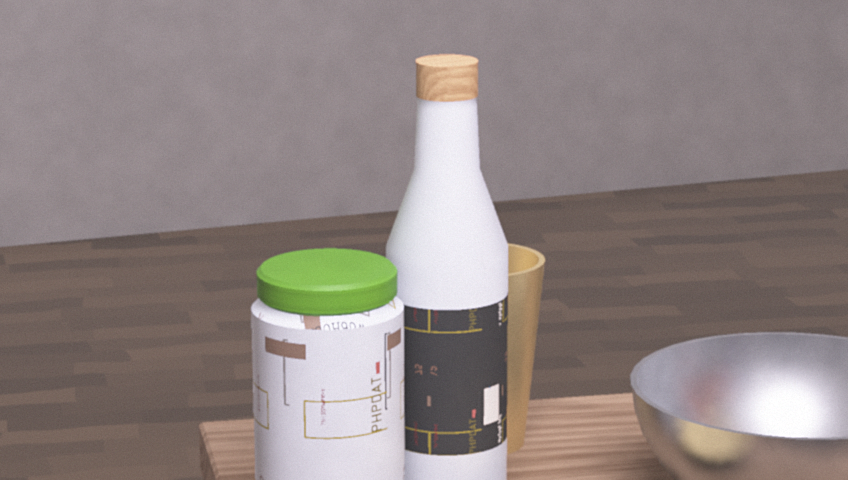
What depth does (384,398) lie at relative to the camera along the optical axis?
3.792 ft

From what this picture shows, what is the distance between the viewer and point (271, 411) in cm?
115.6

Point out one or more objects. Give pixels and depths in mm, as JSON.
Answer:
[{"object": "jar", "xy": [328, 367], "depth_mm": 1139}]

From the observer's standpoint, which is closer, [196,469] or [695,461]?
[695,461]

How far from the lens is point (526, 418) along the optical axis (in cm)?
132.3

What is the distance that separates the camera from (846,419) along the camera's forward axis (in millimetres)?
1287

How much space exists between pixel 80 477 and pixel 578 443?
1.89 m

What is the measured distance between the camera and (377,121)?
14.283ft

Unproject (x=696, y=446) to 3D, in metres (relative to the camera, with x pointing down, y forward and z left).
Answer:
(0.099, 1.172, -0.131)

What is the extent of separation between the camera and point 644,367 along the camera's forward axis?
1.25 meters

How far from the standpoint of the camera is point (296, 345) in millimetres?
1138

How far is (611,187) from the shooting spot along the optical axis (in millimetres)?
4539

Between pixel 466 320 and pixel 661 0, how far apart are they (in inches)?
132.07

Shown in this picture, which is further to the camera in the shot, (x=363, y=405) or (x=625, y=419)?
(x=625, y=419)

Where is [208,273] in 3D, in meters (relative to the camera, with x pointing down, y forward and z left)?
(0.055, 4.026, 0.355)

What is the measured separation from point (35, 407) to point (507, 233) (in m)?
1.13

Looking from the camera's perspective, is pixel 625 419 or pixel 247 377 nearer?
pixel 625 419

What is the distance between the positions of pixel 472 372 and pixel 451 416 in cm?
2.4
